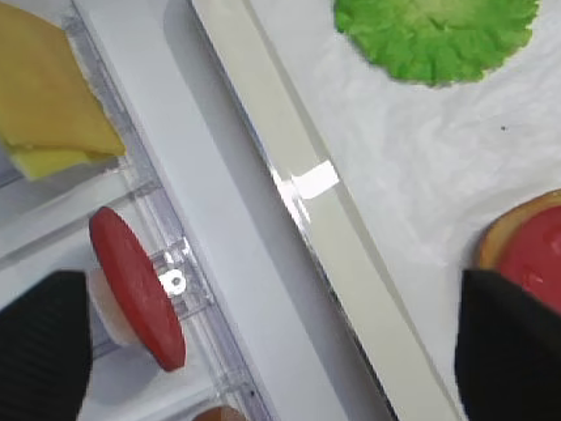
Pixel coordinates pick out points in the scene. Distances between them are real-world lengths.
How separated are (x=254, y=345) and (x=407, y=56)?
182mm

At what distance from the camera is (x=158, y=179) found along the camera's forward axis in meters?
0.360

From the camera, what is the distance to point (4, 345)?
8.9 centimetres

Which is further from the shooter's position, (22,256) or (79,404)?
(22,256)

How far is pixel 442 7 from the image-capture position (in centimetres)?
36.1

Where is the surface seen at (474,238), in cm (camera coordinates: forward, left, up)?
(35.3, -10.5, -1.5)

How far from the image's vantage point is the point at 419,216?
1.162 feet

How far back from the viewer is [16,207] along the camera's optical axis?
361mm

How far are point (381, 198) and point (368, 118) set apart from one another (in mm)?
46

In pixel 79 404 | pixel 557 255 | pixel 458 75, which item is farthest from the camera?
pixel 458 75

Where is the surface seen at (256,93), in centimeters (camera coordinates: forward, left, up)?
(36.1, 1.3, 6.7)

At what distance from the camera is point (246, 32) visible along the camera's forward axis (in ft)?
1.193

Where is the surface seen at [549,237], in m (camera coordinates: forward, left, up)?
(0.331, -0.137, -0.013)

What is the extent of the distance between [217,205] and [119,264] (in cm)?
9.2

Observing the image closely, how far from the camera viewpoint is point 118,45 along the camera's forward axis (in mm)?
367

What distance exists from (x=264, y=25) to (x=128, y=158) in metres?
0.109

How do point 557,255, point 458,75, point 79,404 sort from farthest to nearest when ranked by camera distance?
point 458,75 > point 557,255 > point 79,404

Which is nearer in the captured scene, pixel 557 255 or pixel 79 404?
pixel 79 404

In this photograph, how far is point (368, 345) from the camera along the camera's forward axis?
0.347 metres

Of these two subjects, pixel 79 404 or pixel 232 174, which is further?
pixel 232 174

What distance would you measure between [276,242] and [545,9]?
7.96 inches

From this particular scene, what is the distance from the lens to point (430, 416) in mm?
346

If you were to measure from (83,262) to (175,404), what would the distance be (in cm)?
9.2
